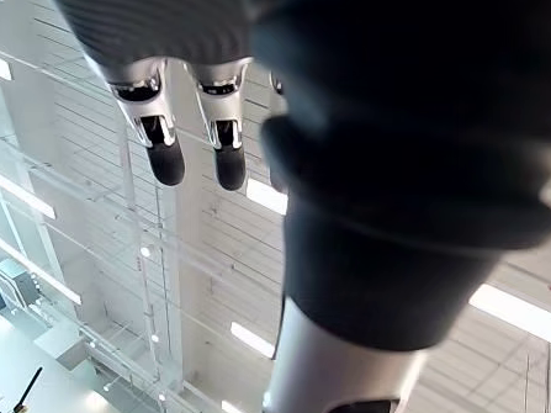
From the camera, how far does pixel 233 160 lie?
0.165 metres

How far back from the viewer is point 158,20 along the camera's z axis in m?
0.064

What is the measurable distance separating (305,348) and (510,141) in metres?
0.047

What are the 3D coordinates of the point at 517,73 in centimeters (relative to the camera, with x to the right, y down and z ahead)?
(2.8, -1.5, 4.6)

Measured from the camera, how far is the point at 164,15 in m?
0.064

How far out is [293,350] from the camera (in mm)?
72

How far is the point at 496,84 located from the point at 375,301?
3.3cm

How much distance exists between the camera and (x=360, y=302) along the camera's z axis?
59 millimetres

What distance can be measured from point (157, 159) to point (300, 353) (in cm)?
14.4

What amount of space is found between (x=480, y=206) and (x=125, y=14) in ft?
0.196

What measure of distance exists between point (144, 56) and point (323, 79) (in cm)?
3.7

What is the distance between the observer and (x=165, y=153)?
186 mm

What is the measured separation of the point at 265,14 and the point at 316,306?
0.044 meters

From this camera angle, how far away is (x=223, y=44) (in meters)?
0.067

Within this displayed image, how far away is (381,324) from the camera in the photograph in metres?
0.060

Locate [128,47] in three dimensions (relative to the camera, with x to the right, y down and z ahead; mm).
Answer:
(-26, -28, 70)

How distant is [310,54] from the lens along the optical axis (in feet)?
0.165

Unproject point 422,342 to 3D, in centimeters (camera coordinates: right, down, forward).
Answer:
(2.5, 2.3, 6.2)
